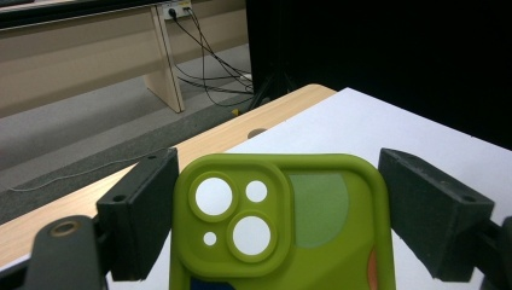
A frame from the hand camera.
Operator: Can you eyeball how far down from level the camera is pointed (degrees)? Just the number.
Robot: 35
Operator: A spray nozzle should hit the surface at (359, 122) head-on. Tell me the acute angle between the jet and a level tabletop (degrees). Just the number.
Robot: 84
